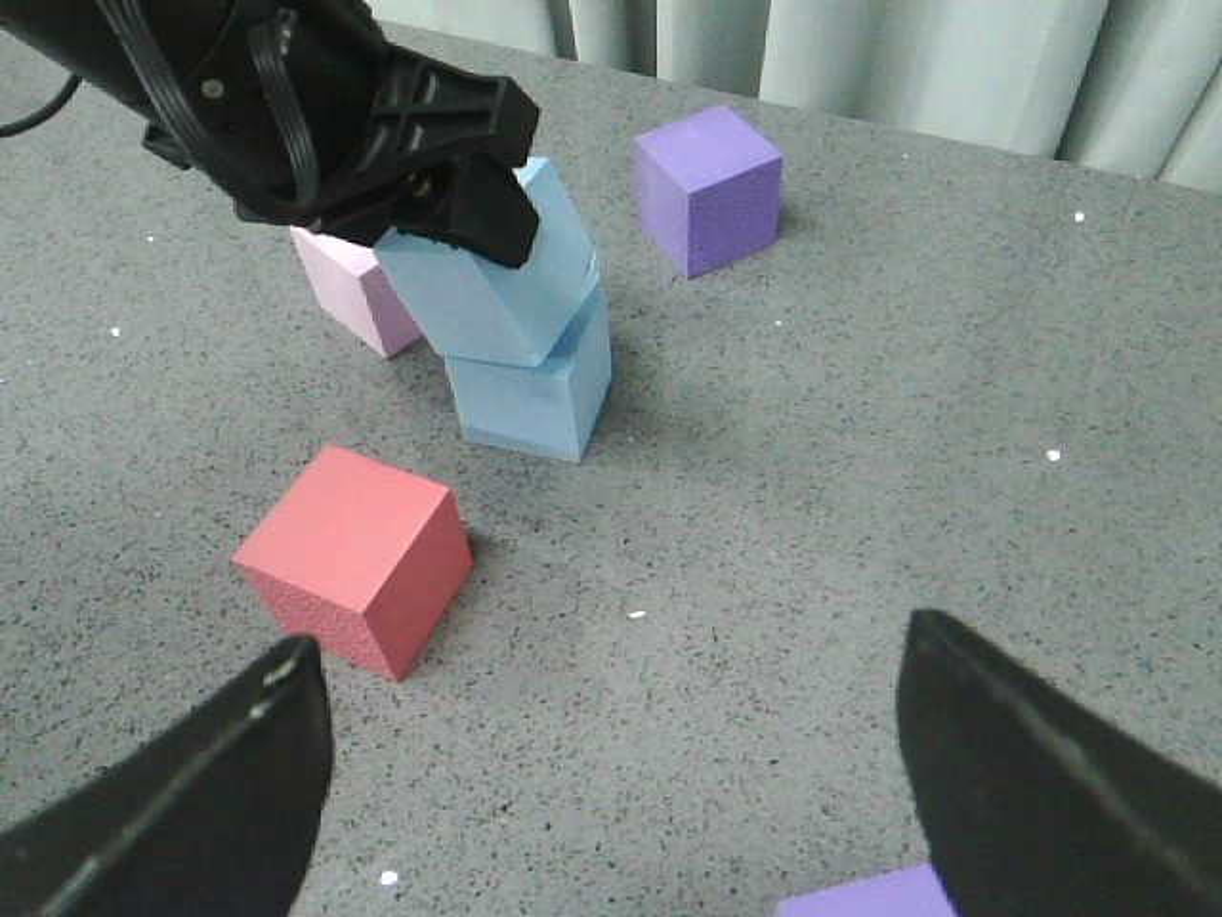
| the purple matte foam cube at 707,167 width | 0.086 m |
| true distance the purple matte foam cube at 707,167 to the pale blue block at 482,310 | 0.195 m |
| the purple matte foam cube at 707,167 range from camera | 0.499 m |
